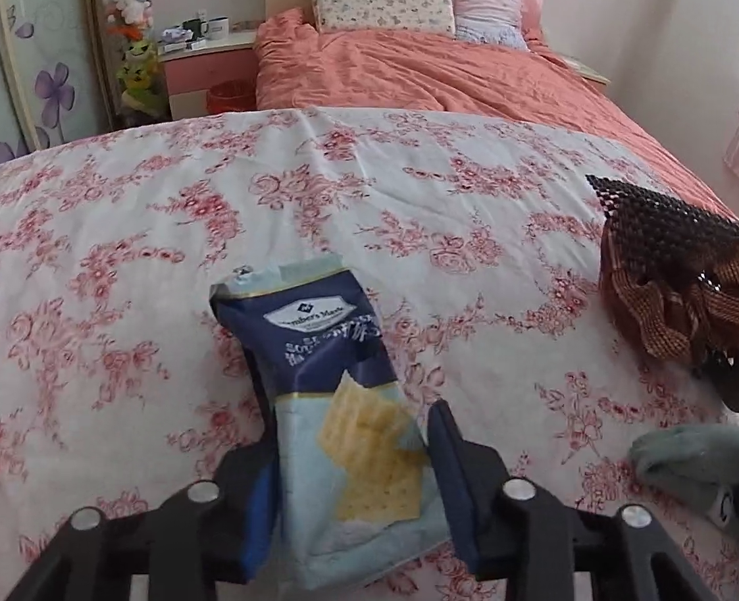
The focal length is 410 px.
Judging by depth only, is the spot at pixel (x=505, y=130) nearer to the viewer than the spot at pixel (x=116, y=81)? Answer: Yes.
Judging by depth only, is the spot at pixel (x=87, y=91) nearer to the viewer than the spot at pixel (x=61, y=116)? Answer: No.
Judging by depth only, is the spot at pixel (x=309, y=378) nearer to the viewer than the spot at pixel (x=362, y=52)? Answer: Yes.
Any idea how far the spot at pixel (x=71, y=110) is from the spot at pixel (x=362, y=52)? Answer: My estimate is 1.3 m.
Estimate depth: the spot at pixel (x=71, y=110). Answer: About 1.3 m from the camera.
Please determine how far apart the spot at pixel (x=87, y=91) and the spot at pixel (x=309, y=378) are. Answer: approx 2.1 m
